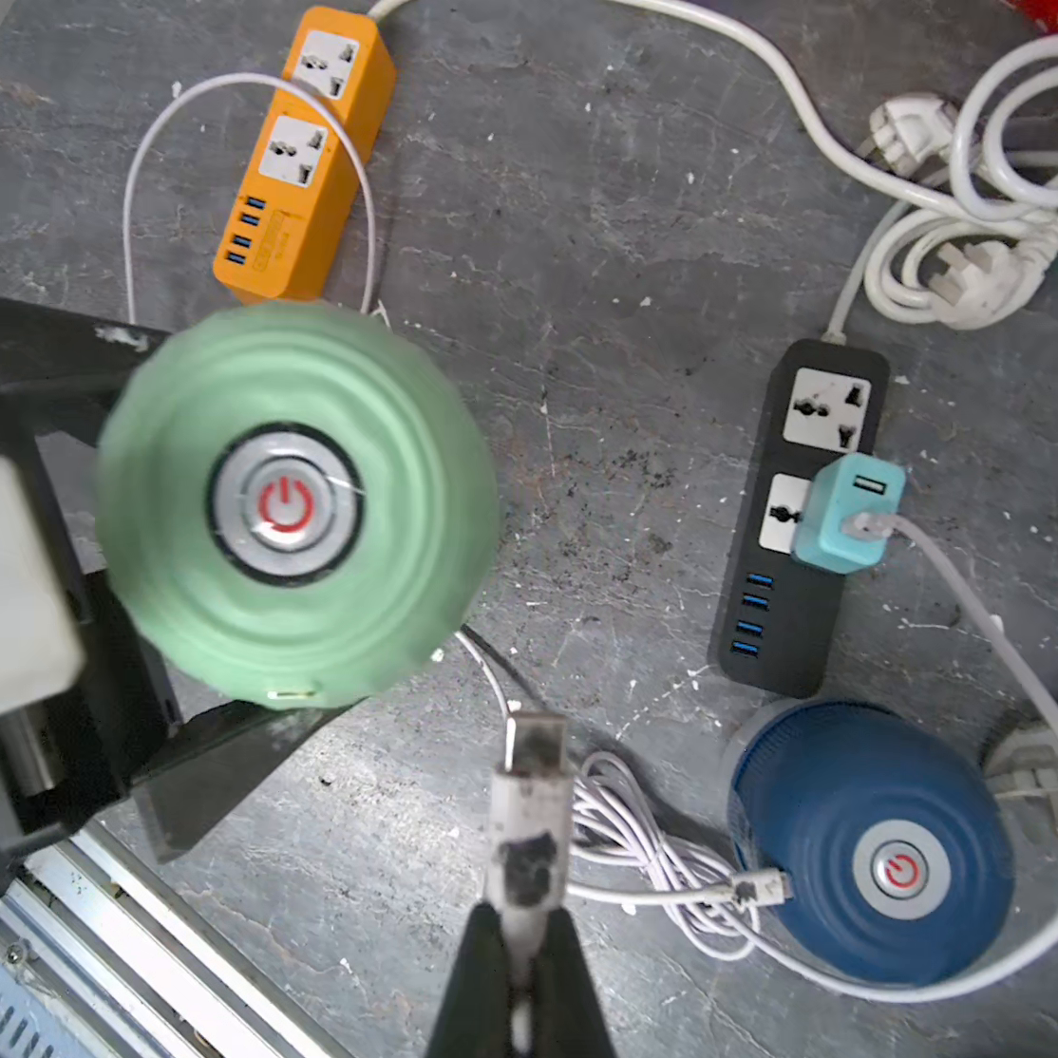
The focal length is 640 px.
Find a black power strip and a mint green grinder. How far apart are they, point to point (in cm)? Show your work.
Black power strip: pixel (828, 386), depth ≈ 30.5 cm
Mint green grinder: pixel (296, 477), depth ≈ 12.2 cm
Difference in the image plane ≈ 19.8 cm
Depth difference = 30.5 - 12.2 = 18.3 cm
Total distance = √(difference in the image plane² + depth difference²) = √(19.8² + 18.3²) = 27.0 cm
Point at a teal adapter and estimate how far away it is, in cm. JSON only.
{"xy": [841, 539], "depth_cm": 25.6}
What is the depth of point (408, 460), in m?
0.121
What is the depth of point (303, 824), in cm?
35.8
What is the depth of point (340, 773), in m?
0.357
